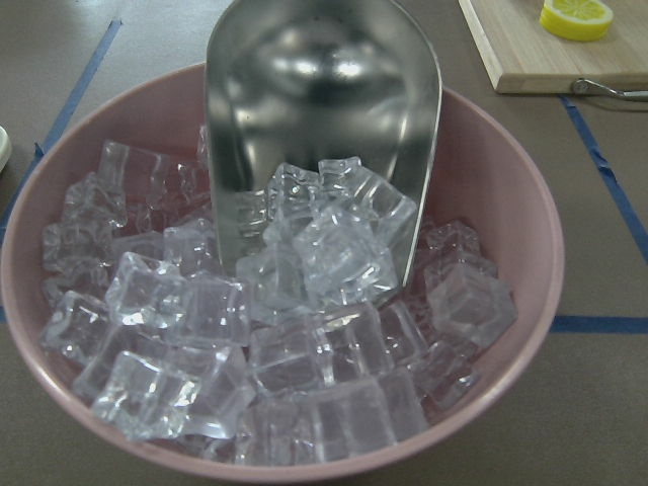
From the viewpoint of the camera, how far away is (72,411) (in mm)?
133

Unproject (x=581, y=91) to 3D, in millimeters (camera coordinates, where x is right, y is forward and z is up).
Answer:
(210, 384, 126)

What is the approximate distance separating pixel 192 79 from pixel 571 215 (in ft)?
0.808

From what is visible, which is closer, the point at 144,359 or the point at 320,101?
the point at 144,359

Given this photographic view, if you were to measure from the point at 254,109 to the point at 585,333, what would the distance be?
8.26 inches

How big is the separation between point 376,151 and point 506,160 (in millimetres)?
60

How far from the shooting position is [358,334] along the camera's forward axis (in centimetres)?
17.0

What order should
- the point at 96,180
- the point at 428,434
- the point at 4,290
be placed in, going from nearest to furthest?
1. the point at 428,434
2. the point at 4,290
3. the point at 96,180

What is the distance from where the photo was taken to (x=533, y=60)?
0.392 m

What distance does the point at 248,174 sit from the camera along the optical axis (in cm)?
22.3

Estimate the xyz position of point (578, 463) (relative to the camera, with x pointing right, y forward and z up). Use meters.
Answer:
(0.116, 0.213, -0.099)

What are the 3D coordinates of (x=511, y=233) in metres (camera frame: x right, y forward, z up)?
(0.081, 0.205, 0.005)

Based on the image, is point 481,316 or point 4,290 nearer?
point 4,290

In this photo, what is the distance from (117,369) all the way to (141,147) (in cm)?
12.0

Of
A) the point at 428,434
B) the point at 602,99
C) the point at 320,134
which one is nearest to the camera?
the point at 428,434

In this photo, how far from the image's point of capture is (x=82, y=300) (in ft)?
0.541

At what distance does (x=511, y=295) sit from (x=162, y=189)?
0.164 meters

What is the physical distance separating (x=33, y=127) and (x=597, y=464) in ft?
1.357

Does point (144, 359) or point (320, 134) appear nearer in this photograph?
point (144, 359)

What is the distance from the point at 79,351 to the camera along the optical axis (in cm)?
15.4

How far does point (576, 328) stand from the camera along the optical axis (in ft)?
0.841

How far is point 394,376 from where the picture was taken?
0.523 feet

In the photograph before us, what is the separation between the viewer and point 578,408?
22.9cm
